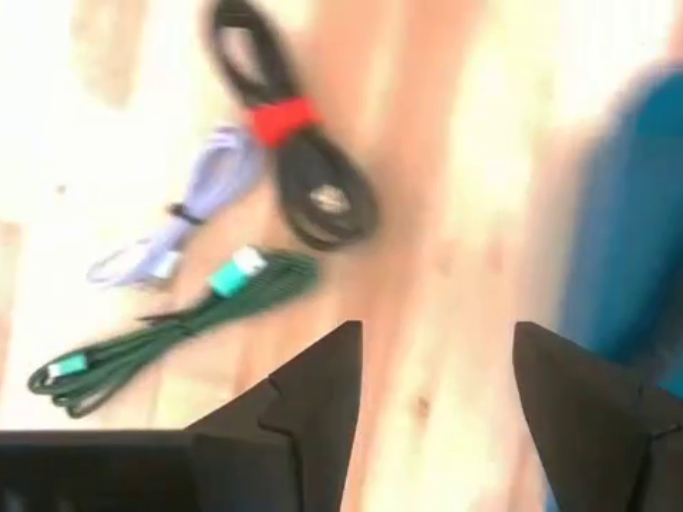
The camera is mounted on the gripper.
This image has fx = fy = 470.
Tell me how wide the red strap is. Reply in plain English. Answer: roughly 1.6 centimetres
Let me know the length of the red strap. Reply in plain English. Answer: around 3.0 centimetres
